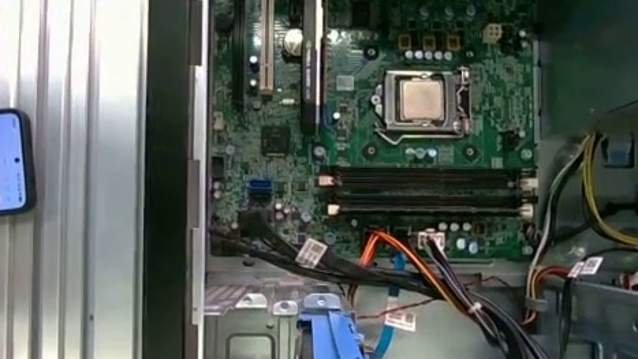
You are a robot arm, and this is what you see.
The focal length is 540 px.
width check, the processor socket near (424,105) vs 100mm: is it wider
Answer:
no
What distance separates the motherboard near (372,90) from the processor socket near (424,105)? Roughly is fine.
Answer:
about 40mm
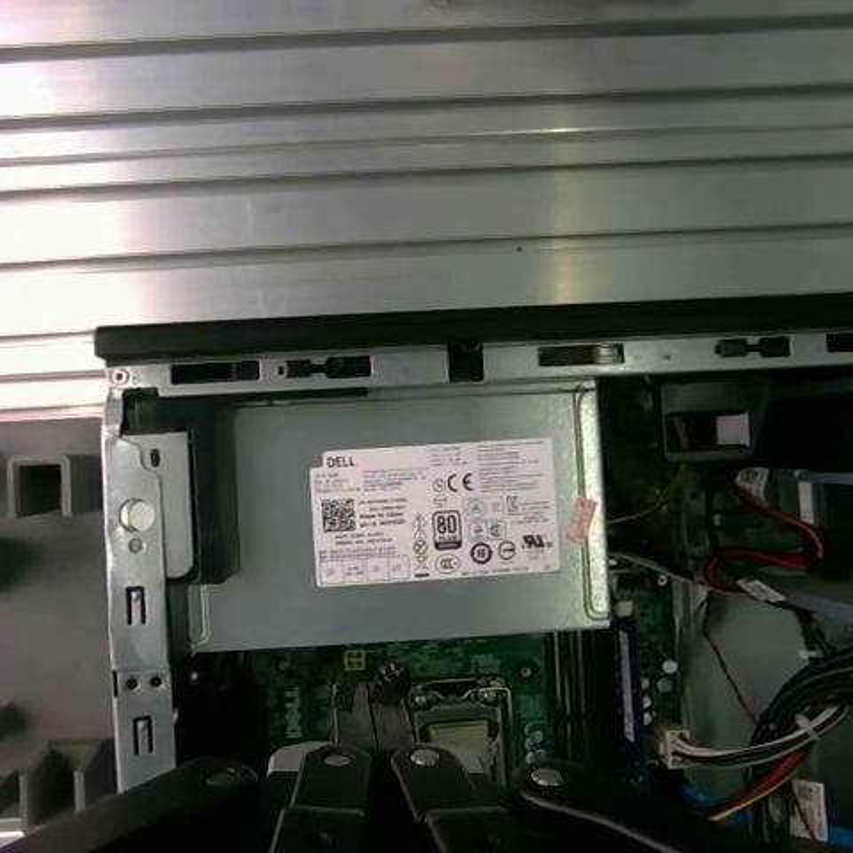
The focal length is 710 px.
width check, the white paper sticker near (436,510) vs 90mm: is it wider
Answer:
no
